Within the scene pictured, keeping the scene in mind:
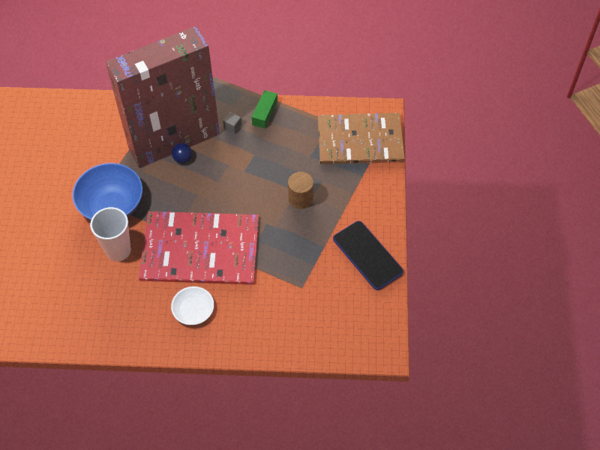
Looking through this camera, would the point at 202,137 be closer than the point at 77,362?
No

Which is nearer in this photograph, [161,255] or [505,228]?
[161,255]

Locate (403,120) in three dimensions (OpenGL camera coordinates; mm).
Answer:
(226, 228, -2082)

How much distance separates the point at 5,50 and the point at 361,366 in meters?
2.14

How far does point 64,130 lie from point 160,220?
325mm

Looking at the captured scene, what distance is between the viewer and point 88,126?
2078mm

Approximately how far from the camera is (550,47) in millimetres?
3356

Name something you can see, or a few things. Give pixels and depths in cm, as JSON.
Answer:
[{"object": "box", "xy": [165, 95], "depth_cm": 187.4}, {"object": "book", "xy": [360, 138], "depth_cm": 204.2}]

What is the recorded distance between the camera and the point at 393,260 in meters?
1.89

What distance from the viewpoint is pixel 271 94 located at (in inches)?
82.04

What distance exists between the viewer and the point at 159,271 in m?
1.88

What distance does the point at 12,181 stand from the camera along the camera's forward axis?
78.93 inches

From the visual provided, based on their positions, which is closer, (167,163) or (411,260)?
(167,163)

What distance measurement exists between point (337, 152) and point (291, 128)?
0.12m

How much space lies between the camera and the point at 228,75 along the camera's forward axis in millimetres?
3298

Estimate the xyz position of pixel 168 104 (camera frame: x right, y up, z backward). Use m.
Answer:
(-0.261, 0.239, -1.900)

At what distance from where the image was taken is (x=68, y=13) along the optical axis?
3.45 m

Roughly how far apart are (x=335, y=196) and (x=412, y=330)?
0.93 m
